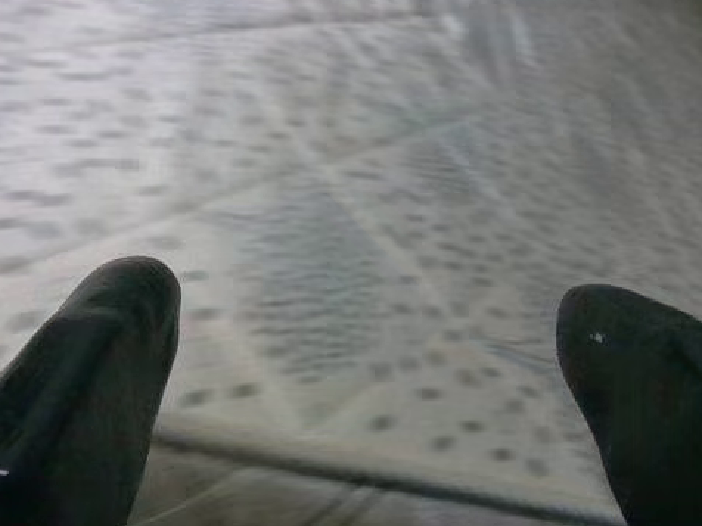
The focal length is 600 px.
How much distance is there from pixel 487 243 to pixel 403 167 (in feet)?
0.20

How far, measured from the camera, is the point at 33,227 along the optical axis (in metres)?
0.20

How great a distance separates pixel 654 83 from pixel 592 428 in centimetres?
65.6

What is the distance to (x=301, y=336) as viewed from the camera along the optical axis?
0.23m

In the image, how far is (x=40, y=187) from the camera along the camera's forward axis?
0.21 meters

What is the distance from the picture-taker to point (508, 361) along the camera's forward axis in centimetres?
27.4

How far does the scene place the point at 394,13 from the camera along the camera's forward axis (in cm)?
42.8

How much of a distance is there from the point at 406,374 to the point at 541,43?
0.41m

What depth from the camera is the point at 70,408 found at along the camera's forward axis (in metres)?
0.06

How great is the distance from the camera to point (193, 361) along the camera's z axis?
0.20 metres

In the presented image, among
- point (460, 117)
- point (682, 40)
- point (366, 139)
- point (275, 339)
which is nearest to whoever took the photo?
point (275, 339)

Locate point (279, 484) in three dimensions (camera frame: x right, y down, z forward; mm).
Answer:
(-24, 73, 196)

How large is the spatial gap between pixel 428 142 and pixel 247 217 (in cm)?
14.3

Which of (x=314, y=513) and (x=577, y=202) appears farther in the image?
(x=577, y=202)

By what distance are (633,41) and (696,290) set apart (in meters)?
0.41

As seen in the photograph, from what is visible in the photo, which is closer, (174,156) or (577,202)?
(174,156)

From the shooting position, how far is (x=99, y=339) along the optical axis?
70 mm

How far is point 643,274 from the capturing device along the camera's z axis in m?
0.38

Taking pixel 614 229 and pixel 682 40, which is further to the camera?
pixel 682 40

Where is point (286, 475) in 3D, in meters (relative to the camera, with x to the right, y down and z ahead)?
(-0.021, 0.071, 0.197)

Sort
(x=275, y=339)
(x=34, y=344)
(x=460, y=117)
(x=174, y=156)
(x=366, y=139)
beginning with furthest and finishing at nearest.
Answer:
(x=460, y=117)
(x=366, y=139)
(x=174, y=156)
(x=275, y=339)
(x=34, y=344)

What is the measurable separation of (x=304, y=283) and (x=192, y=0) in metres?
0.18

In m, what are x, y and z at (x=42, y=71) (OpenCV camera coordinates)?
(-0.129, -0.080, 0.243)
